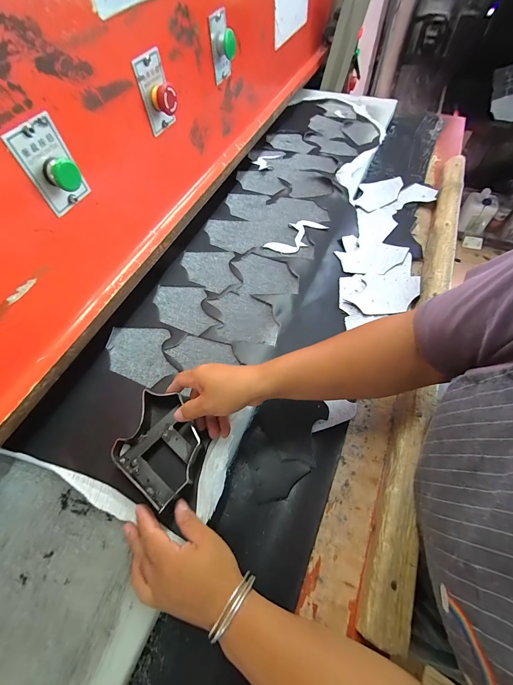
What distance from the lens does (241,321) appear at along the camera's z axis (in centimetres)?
50.4

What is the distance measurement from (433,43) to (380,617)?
2.281 meters

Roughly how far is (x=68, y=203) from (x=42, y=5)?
175 mm

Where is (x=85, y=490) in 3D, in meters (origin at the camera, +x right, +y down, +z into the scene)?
(-0.216, 0.186, 0.365)

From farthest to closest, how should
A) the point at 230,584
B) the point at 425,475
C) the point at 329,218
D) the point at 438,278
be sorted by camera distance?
the point at 329,218 > the point at 438,278 > the point at 230,584 > the point at 425,475

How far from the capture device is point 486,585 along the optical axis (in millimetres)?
179

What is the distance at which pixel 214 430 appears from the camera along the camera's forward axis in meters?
0.383

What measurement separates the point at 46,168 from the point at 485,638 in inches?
21.77

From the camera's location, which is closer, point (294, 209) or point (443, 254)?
point (443, 254)

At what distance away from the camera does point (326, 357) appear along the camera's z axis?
349 millimetres

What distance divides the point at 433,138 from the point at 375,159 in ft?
0.505

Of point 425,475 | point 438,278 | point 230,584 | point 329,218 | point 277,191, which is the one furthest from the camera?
point 277,191

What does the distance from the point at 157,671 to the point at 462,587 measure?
1.091ft

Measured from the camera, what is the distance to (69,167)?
0.329 m

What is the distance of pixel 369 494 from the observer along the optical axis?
377mm

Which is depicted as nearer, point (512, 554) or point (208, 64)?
point (512, 554)

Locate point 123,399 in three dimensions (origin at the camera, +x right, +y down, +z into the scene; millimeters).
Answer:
(-202, 86, 438)

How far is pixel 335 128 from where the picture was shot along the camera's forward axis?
83.2 centimetres

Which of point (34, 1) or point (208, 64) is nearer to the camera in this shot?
point (34, 1)

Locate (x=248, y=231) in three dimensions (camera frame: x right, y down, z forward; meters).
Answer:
(-0.018, -0.241, 0.623)

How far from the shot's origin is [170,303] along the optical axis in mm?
529

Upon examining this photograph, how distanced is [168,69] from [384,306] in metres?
0.523

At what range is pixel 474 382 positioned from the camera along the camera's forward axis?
23.4 centimetres
